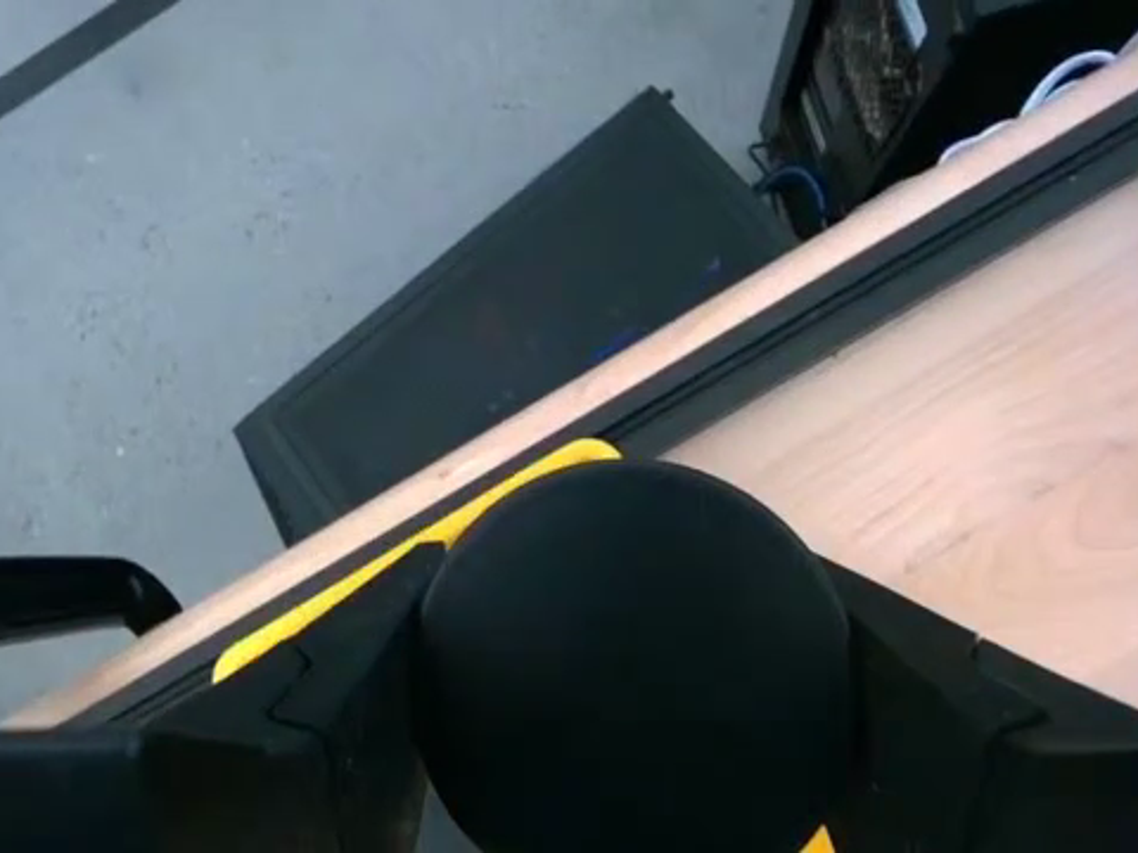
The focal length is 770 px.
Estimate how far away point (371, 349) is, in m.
0.614
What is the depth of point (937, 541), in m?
0.216
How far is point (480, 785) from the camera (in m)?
0.077
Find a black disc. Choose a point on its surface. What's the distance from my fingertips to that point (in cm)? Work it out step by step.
Where the fingertips would meet: at (601, 568), depth: about 11.0 cm
Black disc: at (631, 714), depth: about 7.7 cm
Forward = object depth - fingertip depth = 7.7 - 11.0 = -3.3 cm
Right of the fingertips: about 0.0 cm
Down from the fingertips: about 0.9 cm
Distance = sqrt(forward^2 + right^2 + down^2) = sqrt((-3.3)^2 + 0.0^2 + 0.9^2) = 3.4 cm
